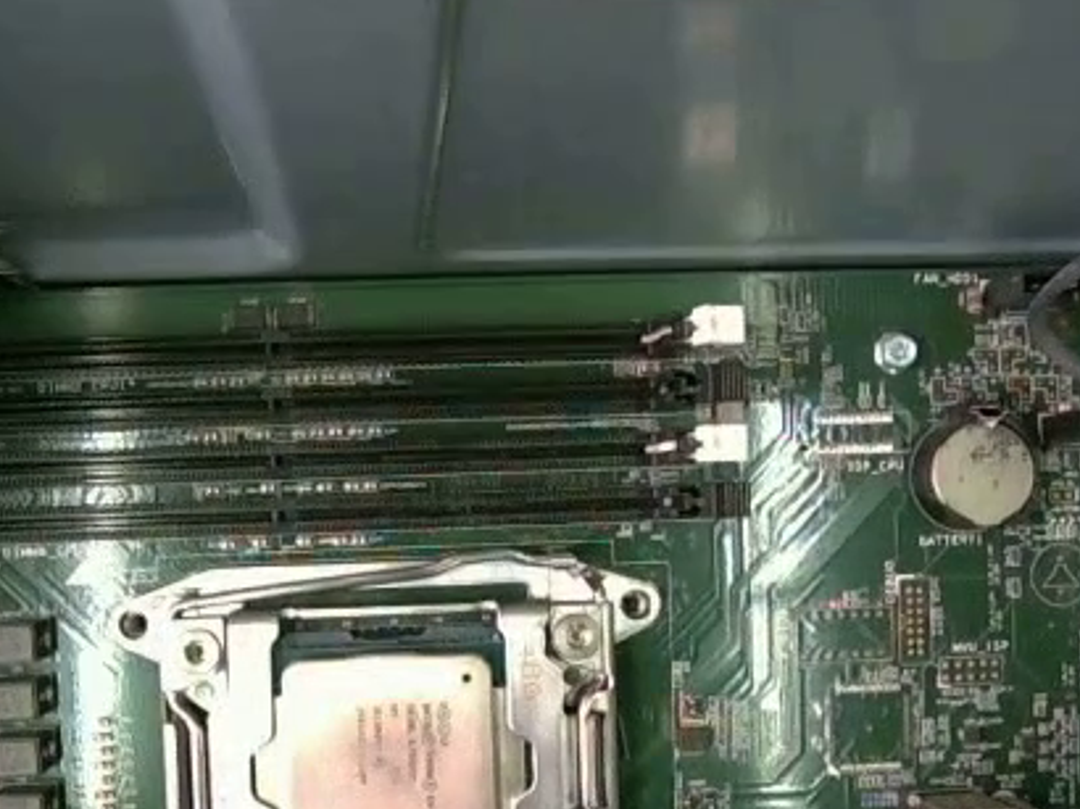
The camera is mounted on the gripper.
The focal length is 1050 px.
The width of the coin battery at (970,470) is 23 millimeters.
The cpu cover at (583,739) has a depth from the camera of 192 millimeters.
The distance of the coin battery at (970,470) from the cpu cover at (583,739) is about 89 millimeters.
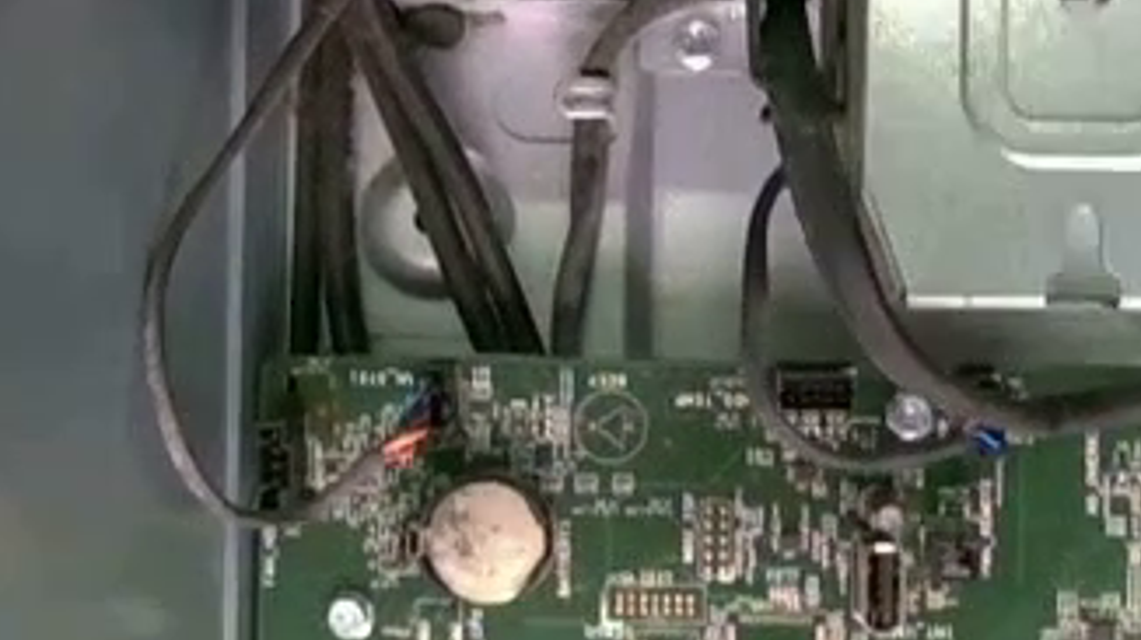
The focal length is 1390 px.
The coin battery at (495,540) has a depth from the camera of 229 millimeters.
